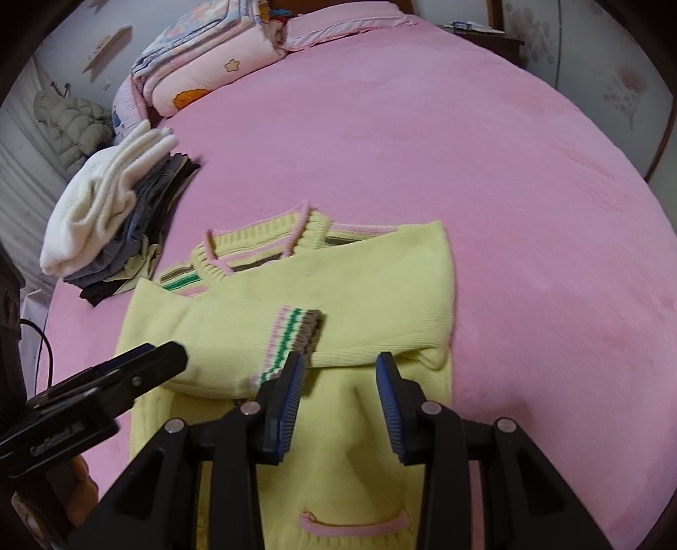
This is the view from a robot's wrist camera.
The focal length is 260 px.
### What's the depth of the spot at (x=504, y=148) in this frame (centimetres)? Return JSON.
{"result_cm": 23}

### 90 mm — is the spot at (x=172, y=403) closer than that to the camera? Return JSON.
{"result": false}

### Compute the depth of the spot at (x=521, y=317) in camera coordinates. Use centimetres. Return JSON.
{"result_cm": 15}

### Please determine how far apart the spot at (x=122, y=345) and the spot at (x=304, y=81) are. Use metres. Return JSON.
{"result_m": 0.67}

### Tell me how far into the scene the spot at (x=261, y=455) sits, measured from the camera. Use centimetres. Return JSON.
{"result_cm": 6}

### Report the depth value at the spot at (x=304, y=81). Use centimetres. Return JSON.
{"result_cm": 49}

